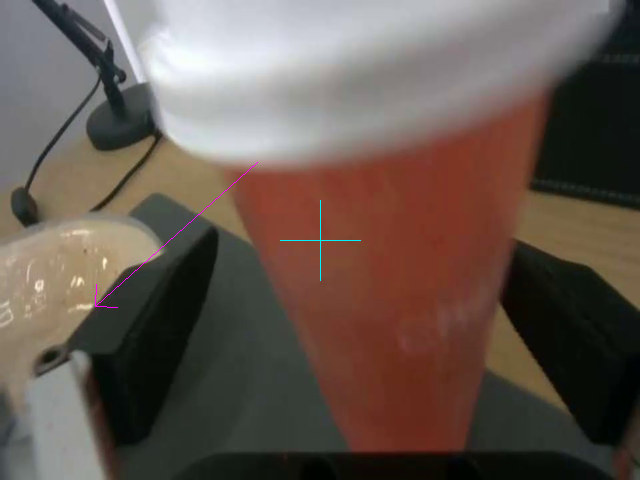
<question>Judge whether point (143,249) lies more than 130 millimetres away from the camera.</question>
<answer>Yes.</answer>
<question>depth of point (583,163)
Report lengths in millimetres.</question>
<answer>257 millimetres.</answer>
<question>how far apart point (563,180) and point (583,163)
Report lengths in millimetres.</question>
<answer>16 millimetres.</answer>
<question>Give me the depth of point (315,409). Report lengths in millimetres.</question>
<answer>205 millimetres.</answer>
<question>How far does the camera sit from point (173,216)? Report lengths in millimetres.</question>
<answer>363 millimetres.</answer>
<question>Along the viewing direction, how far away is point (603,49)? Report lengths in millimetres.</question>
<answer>229 millimetres.</answer>
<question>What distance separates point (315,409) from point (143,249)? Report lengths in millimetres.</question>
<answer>141 millimetres.</answer>
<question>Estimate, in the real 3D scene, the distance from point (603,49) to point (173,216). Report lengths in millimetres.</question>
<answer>399 millimetres.</answer>
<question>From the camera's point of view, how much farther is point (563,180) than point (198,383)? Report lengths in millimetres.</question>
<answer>40 millimetres.</answer>
